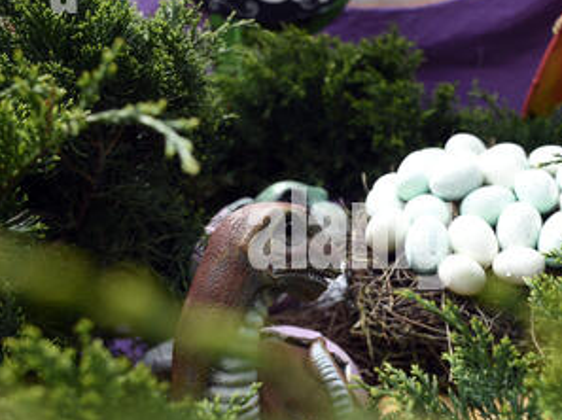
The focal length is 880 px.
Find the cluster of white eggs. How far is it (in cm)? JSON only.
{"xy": [481, 210], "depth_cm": 95.7}
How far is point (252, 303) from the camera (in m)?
0.769
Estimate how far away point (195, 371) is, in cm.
75.1
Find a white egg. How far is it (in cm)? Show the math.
Pixel: (426, 245)
Opposite edges: (422, 273), (430, 218)
Span in pixels = √((430 - 422)² + (273 - 218)²) = 56 px
Physical span ≈ 5.9 cm
Distance = focal length · physical span / span in pixels = 880 · 5.9 / 56 = 92.7 cm
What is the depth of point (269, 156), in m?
1.160
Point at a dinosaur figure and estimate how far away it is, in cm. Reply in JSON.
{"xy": [250, 299], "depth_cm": 76.2}
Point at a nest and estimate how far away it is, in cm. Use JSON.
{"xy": [407, 318], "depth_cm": 94.7}
